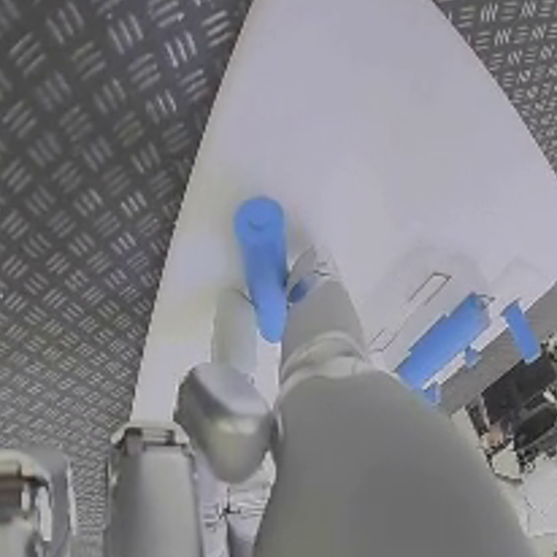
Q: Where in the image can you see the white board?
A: 366,93
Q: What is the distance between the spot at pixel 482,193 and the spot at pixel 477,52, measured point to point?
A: approximately 6.6 centimetres
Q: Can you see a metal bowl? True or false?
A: false
